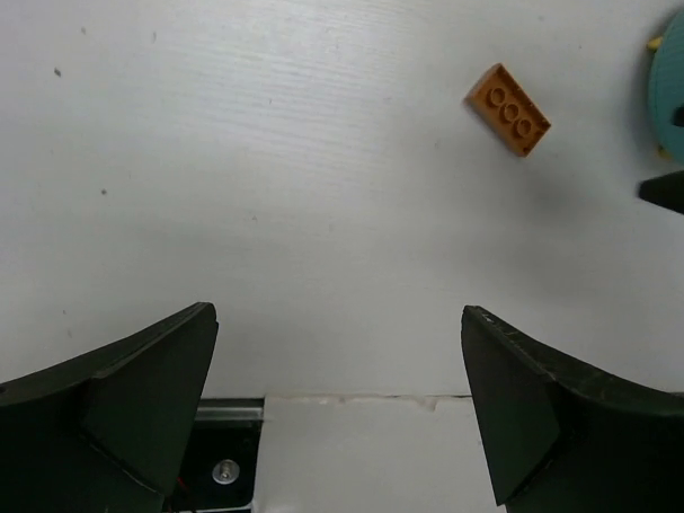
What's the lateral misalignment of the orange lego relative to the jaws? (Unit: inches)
4.3 inches to the right
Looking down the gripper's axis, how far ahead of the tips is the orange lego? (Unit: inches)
8.6 inches
